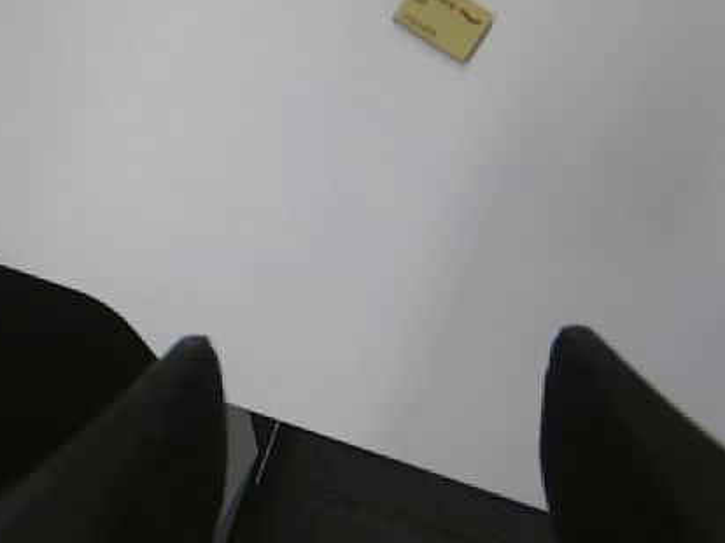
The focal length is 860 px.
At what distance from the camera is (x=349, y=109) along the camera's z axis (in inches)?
13.04

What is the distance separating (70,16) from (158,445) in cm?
27.3

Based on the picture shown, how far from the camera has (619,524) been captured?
93 mm

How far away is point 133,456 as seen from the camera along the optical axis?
0.288 feet

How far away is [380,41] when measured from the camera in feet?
1.069

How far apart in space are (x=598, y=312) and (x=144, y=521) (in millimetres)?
286

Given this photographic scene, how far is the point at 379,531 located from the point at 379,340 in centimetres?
87.5

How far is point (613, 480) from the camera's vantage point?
0.307 ft

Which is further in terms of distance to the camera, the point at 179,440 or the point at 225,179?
the point at 225,179

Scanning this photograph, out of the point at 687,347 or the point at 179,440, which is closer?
the point at 179,440

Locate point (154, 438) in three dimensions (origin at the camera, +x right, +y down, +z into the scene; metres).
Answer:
(-0.021, 0.017, 0.091)

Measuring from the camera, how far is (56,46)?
1.068ft

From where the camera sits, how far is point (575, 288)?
346 millimetres

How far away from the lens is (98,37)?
1.066 feet

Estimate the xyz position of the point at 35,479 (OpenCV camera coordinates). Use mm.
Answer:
(-31, 20, 85)

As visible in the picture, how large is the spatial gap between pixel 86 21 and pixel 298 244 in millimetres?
116

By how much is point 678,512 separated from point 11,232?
312mm

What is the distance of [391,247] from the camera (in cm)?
34.2

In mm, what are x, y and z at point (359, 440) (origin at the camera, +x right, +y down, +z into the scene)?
(-1, 69, 358)

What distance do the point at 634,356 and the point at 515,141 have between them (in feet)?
0.333
